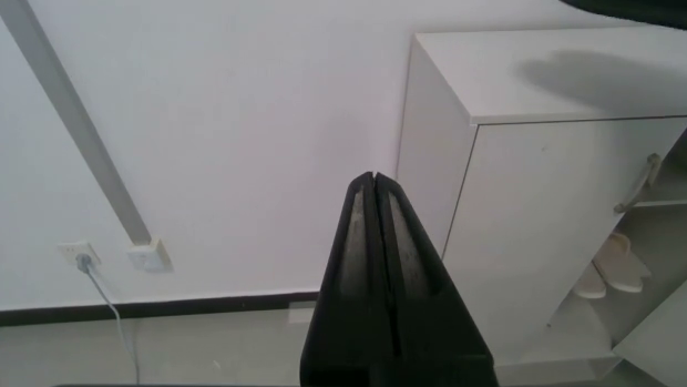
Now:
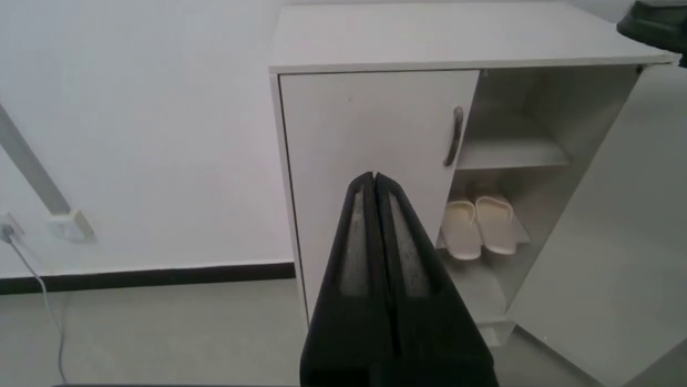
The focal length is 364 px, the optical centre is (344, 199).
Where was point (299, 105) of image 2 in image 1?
[491, 157]
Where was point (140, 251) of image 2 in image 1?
[216, 278]
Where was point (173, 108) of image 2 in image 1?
[276, 137]
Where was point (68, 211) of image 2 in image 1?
[149, 241]
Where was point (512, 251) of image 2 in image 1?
[639, 289]
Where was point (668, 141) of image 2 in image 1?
out of view
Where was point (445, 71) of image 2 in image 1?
[658, 118]
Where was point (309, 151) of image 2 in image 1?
[483, 202]
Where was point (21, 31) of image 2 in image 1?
[133, 63]
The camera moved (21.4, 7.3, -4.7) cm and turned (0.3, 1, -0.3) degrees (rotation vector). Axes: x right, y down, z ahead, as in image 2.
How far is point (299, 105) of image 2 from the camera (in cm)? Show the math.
Match in image 1: (491, 157)
Lens distortion: small
Corrected for the turn = (491, 157) rotated by (-0.3, -1, 0.3) degrees = (484, 160)
Parallax in x = 484 - 299 = 185 px
Pixels from centre = 484 - 344 = 140 px
Depth = (focal length * move right - pixels from centre * move ahead) / parallax = (364 * 21.4 - 140 * (-4.7)) / 185 = (7789.6 - (-658)) / 185 = 8447.6 / 185 = 45.7 cm
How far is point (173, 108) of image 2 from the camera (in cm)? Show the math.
Match in image 1: (276, 137)
Lens distortion: small
Corrected for the turn = (276, 137) rotated by (-0.3, -1, 0.3) degrees = (270, 138)
Parallax in x = 270 - 173 = 97 px
Pixels from centre = 270 - 344 = -74 px
Depth = (focal length * move right - pixels from centre * move ahead) / parallax = (364 * 21.4 - (-74) * (-4.7)) / 97 = (7789.6 - 347.8) / 97 = 7441.8 / 97 = 76.7 cm
